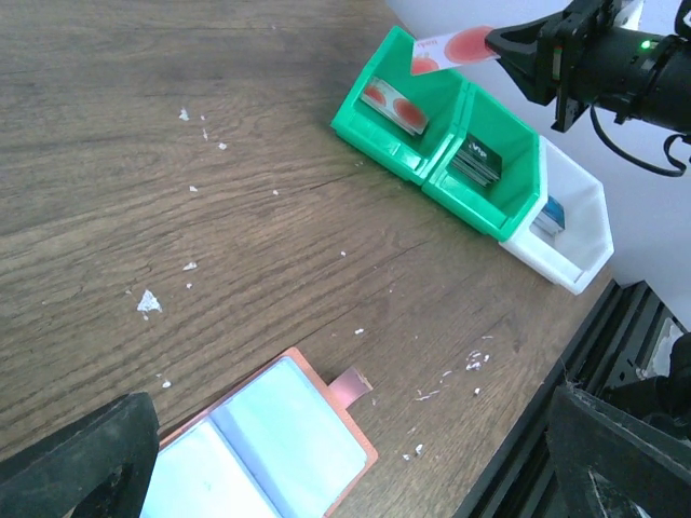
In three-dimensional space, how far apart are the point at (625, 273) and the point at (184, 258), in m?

0.694 m or so.

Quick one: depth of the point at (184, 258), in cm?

Approximately 32.2 cm.

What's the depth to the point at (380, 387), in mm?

That's 349 mm.

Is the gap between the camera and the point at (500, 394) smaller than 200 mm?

No

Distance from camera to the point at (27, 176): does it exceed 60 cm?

No

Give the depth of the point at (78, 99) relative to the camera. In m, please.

About 0.347 m from the camera.

